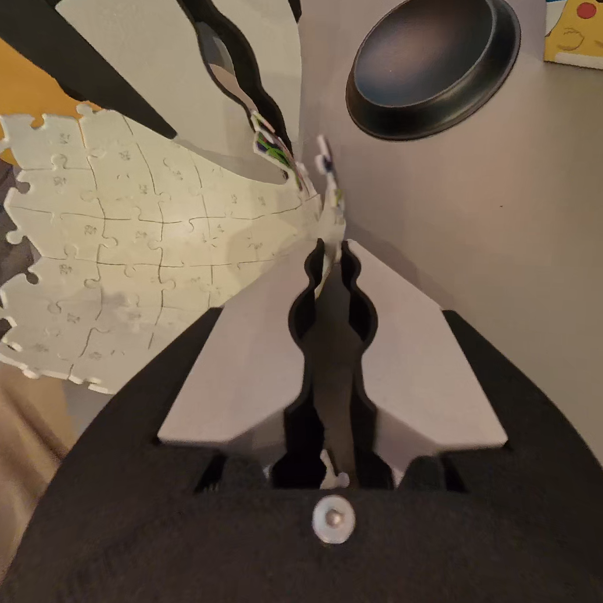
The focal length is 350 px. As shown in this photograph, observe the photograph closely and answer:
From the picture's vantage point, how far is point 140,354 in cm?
16.6

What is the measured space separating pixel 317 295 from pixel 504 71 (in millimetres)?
137

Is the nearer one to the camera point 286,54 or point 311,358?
point 286,54

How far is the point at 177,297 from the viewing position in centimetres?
18.6

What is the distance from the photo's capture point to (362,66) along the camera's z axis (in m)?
0.184

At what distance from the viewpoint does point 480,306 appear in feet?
0.451

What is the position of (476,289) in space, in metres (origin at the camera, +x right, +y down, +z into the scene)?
(0.073, -0.006, 0.140)

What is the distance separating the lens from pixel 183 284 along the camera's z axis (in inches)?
7.39

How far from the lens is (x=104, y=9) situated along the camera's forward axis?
9.1 cm

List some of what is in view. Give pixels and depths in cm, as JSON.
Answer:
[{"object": "dark round stand", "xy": [431, 61], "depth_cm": 16.0}]

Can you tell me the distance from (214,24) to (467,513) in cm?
14.6

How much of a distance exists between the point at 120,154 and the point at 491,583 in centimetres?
19.6

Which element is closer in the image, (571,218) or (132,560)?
(132,560)

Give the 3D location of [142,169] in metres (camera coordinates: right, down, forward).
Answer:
(-0.076, -0.064, 0.173)

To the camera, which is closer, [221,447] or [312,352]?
[221,447]

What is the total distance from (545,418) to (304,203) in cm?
11.1

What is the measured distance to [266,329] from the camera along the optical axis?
9.0cm

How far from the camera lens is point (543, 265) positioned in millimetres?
128
